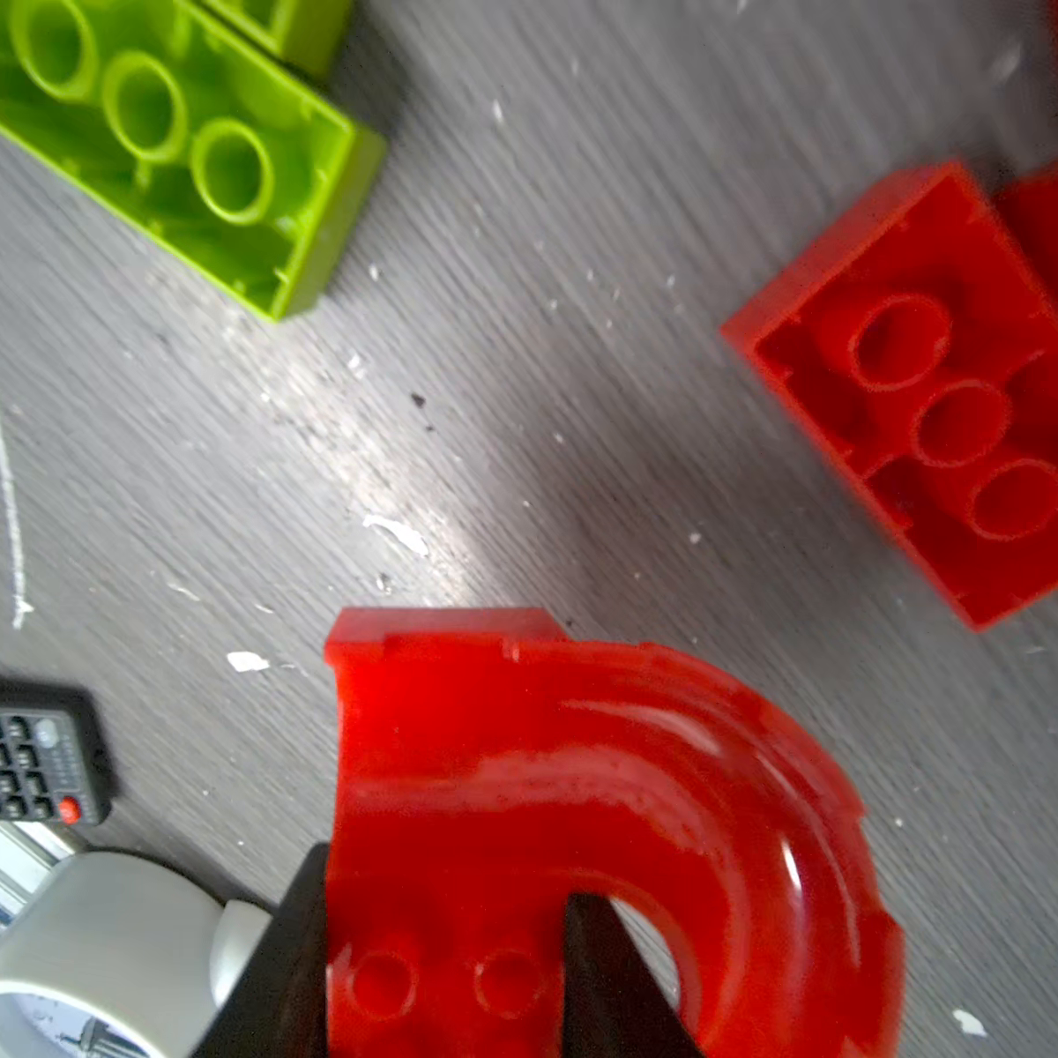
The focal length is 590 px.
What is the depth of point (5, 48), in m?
0.096
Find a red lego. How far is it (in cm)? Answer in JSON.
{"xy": [550, 765], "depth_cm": 7.8}
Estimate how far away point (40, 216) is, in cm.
12.5
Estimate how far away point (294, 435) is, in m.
0.134
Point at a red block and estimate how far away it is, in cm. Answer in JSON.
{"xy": [909, 339], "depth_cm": 9.0}
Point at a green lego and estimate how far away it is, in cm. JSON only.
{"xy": [133, 90], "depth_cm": 9.5}
